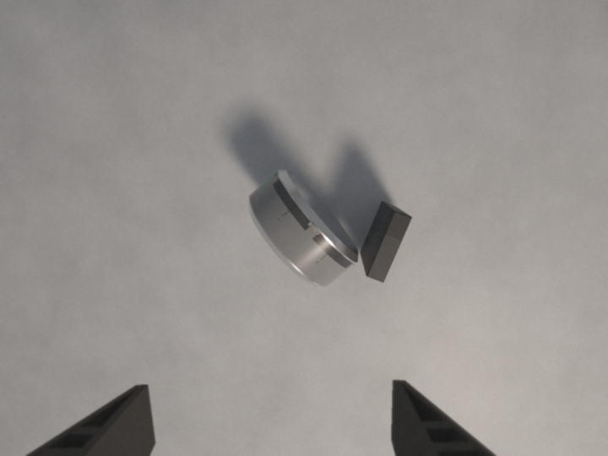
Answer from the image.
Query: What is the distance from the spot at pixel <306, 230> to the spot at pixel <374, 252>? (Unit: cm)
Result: 5.4
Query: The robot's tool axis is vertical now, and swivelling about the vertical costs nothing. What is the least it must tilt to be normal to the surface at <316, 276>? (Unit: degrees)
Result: 38
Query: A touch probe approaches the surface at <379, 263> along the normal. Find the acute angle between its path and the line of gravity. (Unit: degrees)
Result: 0
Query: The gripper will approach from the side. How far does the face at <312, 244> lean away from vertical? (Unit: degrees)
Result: 79
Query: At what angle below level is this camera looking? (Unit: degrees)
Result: 79
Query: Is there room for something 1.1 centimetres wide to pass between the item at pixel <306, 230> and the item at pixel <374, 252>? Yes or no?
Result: No.
